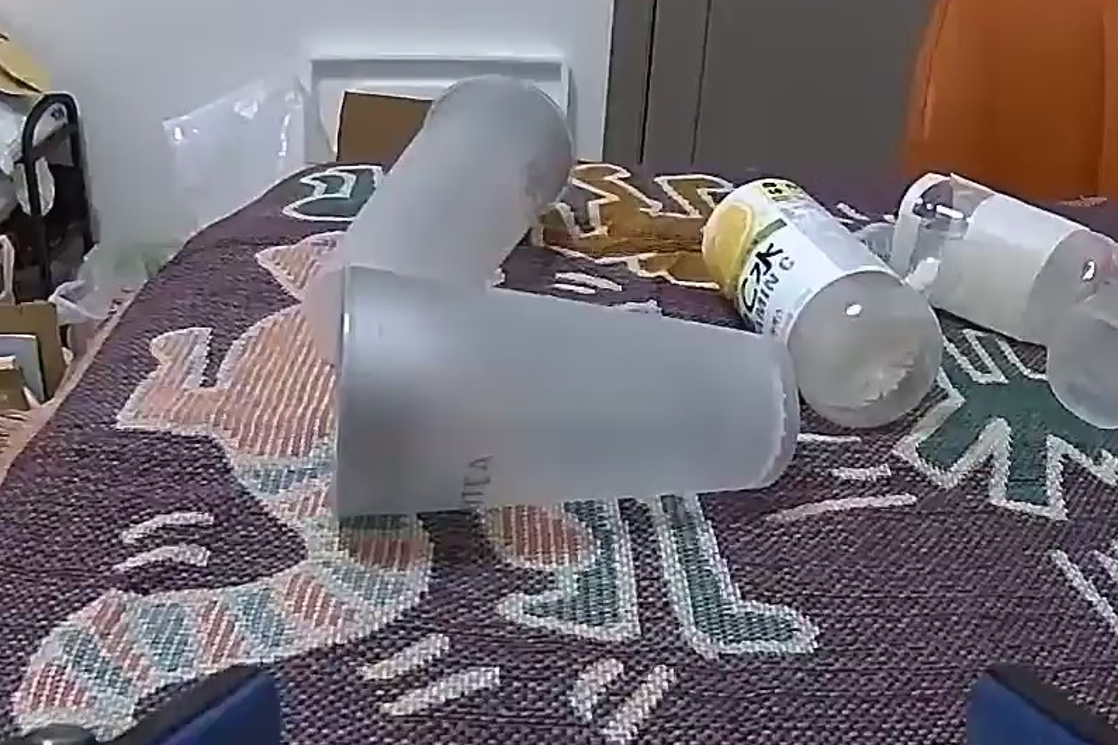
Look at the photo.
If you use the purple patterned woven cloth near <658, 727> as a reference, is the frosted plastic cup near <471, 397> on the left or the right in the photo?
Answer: left
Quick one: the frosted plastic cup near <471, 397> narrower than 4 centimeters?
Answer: no
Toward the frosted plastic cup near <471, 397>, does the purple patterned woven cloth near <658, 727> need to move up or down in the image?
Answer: up
